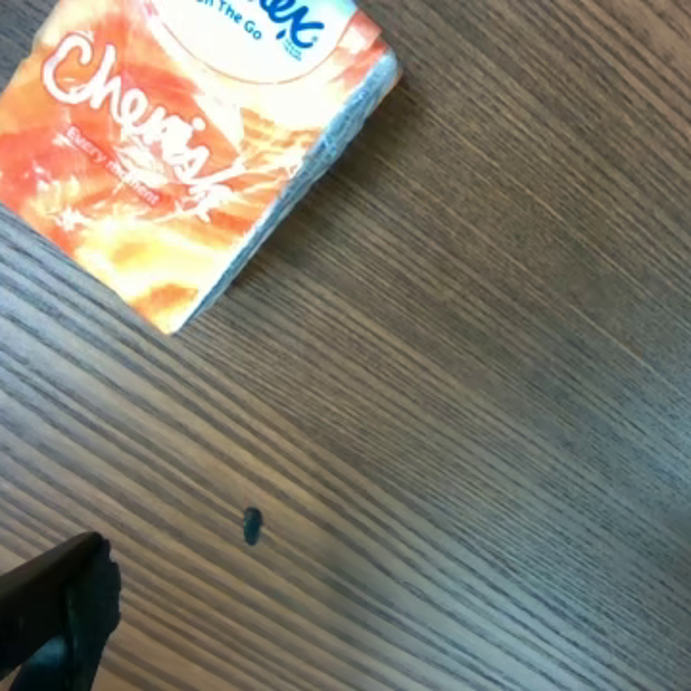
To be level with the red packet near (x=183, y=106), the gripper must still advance 52 mm.
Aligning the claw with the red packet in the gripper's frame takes 45 mm left and 62 mm up.
